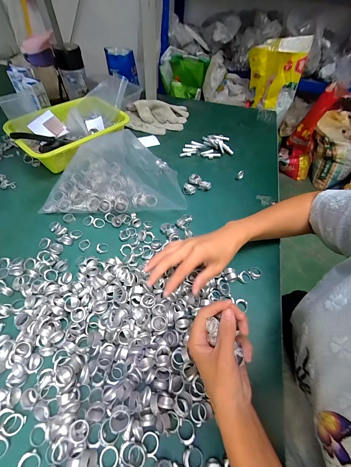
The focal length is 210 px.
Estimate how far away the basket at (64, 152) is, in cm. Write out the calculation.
Opposite edges: (3, 130), (129, 119)
Real span ~ 33.7 cm
Span in pixels = sqrt((129 - 3)**2 + (130 - 119)**2) = 126 px
Distance = focal length * real span / span in pixels = 210 * 33.7 / 126 = 56.2 cm
